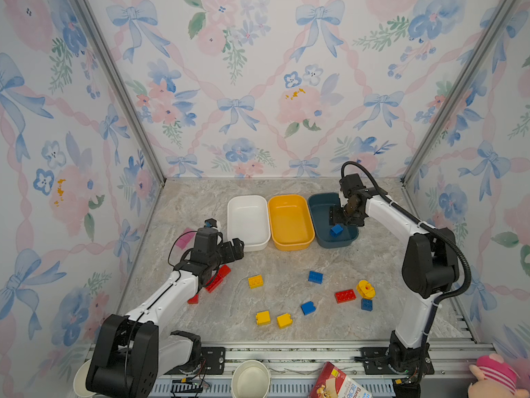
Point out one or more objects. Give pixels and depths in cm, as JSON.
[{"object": "yellow duck lego", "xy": [364, 288], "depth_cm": 87.2}, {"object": "yellow plastic container", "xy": [290, 219], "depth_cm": 107.0}, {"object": "pink plush toy", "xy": [492, 376], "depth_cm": 67.9}, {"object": "small blue lego brick", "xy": [367, 304], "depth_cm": 84.6}, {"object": "red snack box", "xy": [332, 382], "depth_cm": 69.1}, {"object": "white paper bowl", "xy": [251, 378], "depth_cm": 72.7}]
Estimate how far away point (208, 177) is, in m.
1.252
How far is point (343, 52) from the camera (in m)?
0.847
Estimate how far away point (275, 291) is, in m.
0.891
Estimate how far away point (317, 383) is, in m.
0.693
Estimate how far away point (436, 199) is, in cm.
105.2
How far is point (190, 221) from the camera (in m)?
1.079
